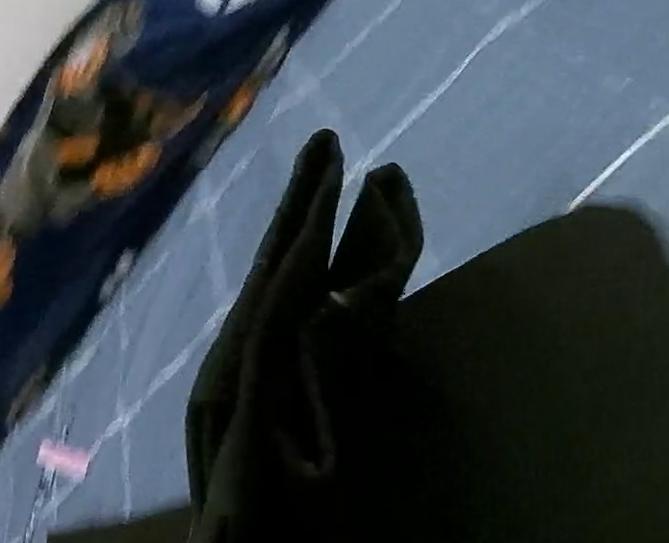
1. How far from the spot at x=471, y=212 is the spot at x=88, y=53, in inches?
approx. 15.8 in
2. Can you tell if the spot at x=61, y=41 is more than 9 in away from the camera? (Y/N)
Y
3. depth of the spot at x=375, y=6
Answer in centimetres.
approx. 41.9 cm
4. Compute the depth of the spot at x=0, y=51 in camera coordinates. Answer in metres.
approx. 0.546 m
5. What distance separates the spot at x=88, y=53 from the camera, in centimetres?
approx. 48.7 cm
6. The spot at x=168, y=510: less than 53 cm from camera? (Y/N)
Y
